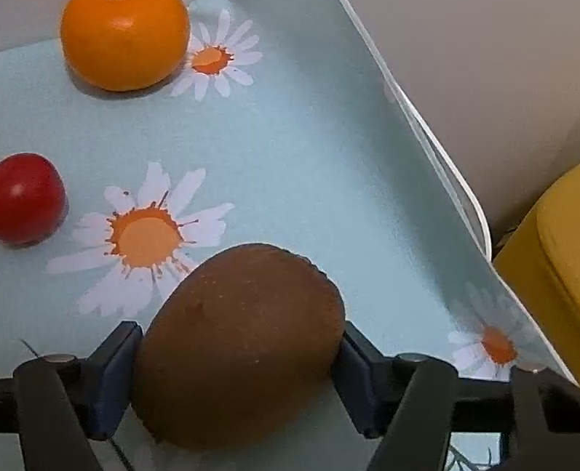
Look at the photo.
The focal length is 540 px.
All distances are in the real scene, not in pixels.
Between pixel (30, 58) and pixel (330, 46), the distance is 15 centimeters.
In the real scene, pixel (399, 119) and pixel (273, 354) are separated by 10 centimeters, point to point.
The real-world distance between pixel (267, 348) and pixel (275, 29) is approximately 17 centimeters.
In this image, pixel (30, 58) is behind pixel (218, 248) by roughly 5 centimeters.
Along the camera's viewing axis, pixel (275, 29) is 24 centimeters out.
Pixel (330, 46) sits 21 centimeters from the camera.
